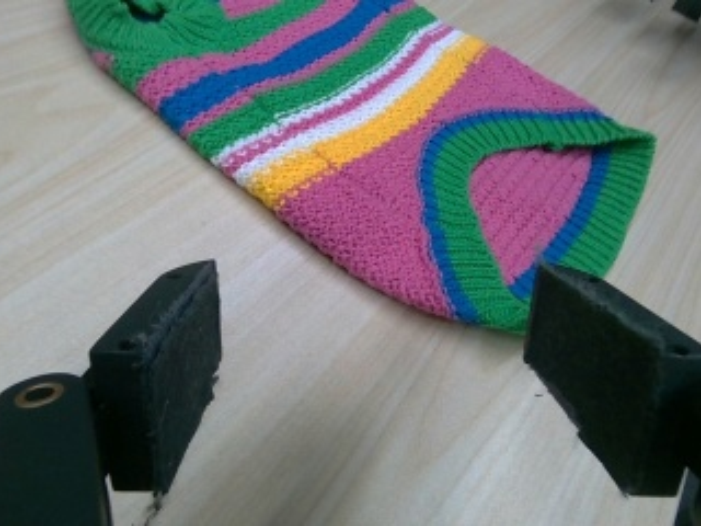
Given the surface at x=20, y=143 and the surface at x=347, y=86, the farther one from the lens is the surface at x=347, y=86.
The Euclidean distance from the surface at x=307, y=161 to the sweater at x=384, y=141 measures 0.037 m.
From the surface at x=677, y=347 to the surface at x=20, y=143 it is 0.196 m.
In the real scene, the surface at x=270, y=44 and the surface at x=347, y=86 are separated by 0.042 m, point to point.
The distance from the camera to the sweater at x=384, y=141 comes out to 0.196 m.
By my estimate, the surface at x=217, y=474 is 0.121 m from the camera.
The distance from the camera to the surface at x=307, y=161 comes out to 0.177 m.
